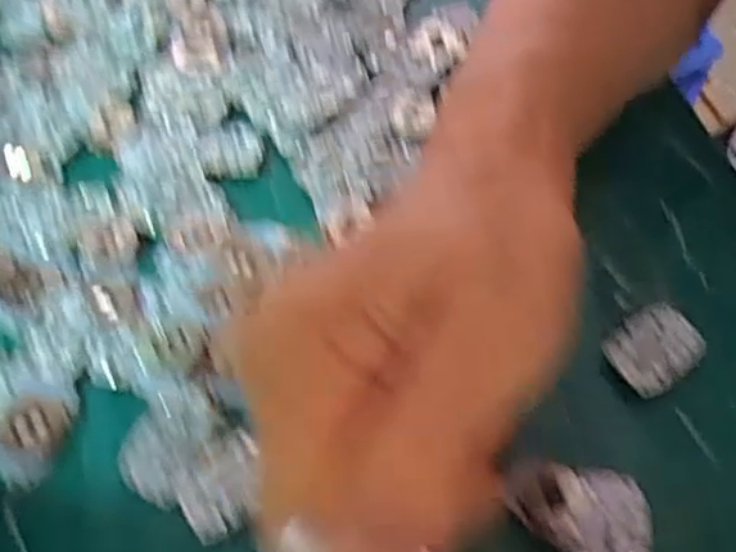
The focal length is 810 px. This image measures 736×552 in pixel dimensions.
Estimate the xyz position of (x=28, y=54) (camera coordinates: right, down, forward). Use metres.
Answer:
(-0.132, -0.087, 0.319)

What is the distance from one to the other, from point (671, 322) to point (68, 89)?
22.9 centimetres

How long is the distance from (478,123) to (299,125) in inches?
3.97

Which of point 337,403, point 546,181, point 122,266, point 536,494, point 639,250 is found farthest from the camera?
point 639,250

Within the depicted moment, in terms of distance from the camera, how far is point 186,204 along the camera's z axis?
10.92 inches

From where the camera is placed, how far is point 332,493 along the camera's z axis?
0.154 meters

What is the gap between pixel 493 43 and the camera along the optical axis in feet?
0.766

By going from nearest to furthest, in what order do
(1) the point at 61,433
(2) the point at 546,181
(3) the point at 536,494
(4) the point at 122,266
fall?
1. (2) the point at 546,181
2. (3) the point at 536,494
3. (1) the point at 61,433
4. (4) the point at 122,266

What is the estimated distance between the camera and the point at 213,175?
28.8 cm

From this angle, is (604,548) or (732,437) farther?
(732,437)

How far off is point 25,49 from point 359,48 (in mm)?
131

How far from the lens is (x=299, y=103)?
29.6 centimetres

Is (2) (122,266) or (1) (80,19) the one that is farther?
(1) (80,19)

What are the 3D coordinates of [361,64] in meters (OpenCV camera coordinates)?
(-0.002, -0.082, 0.313)

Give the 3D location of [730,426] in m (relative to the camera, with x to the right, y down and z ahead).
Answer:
(0.153, 0.064, 0.338)

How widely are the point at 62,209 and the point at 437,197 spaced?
0.149 metres

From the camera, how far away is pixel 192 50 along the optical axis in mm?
318

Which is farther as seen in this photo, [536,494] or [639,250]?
[639,250]

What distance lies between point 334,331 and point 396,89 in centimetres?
16.8

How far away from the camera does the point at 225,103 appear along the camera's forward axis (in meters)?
0.305

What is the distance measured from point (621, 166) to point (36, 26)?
23.9 centimetres

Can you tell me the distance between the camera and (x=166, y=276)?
0.862 feet

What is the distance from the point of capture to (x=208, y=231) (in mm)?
272
